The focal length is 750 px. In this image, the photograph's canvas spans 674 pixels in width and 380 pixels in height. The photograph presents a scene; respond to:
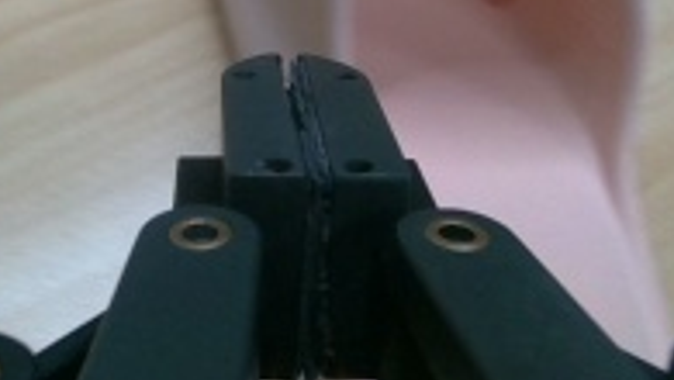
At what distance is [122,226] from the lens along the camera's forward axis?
0.19 meters

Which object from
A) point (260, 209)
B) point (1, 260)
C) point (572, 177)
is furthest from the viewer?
point (572, 177)

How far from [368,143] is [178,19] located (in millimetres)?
150

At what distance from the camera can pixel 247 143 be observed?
0.09m

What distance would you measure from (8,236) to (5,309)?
0.061ft

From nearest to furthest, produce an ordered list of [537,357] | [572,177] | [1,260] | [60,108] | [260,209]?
[537,357]
[260,209]
[1,260]
[60,108]
[572,177]

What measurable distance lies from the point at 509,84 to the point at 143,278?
0.571ft

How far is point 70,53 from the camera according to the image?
8.16 inches

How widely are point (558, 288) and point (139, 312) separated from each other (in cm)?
3.8

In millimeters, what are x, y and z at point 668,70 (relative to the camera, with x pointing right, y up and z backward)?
(114, 42, -274)

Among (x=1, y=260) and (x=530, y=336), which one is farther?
(x=1, y=260)

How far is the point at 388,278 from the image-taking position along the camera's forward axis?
82 mm

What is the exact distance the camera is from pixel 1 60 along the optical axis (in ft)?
0.66

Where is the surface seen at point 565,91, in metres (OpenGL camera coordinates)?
(0.064, 0.029, -0.223)

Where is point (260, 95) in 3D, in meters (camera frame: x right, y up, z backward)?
(-0.011, 0.013, -0.102)

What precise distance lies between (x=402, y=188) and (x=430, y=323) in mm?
18

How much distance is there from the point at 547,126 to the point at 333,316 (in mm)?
152

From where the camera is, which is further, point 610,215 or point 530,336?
point 610,215

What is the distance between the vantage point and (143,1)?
8.79 inches

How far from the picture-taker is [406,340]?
81 millimetres

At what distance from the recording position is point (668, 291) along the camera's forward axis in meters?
0.23

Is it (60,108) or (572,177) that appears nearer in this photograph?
(60,108)

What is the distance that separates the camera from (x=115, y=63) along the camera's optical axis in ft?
0.69
